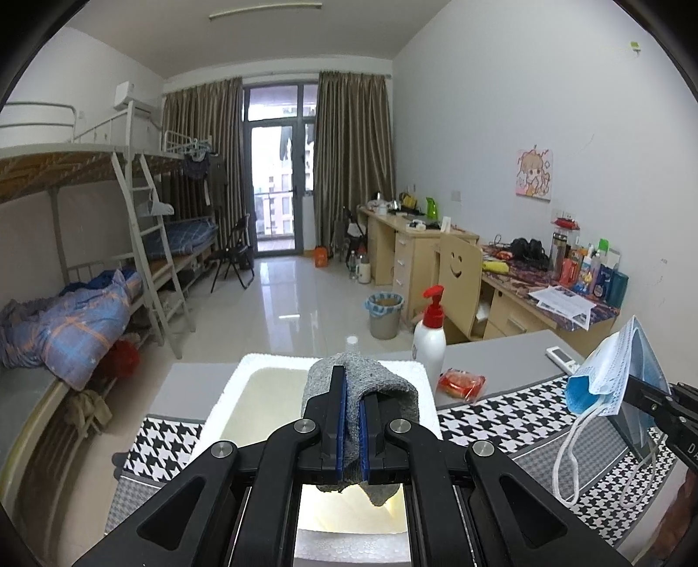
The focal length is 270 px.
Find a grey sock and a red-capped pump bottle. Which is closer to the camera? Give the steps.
Grey sock: at (371, 386), depth: about 9.7 cm
Red-capped pump bottle: at (430, 340), depth: about 33.6 cm
Depths: 9.7 < 33.6
Closer to the camera: grey sock
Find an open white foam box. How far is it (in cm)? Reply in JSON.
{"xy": [236, 393], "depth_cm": 20.7}
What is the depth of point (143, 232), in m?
1.32
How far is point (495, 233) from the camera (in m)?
1.68
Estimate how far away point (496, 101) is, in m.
1.30
